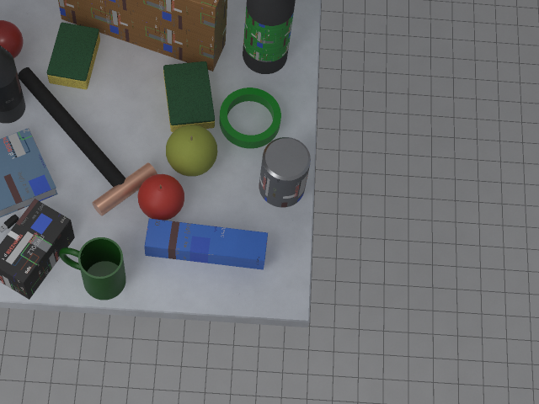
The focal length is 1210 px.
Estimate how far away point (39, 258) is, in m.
1.79
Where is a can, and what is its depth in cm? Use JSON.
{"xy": [284, 172], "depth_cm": 182.9}
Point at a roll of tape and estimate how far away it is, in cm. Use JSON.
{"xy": [253, 97], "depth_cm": 198.8}
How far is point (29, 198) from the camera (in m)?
1.88
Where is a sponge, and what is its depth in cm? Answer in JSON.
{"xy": [189, 95], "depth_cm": 196.4}
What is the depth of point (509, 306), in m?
2.78
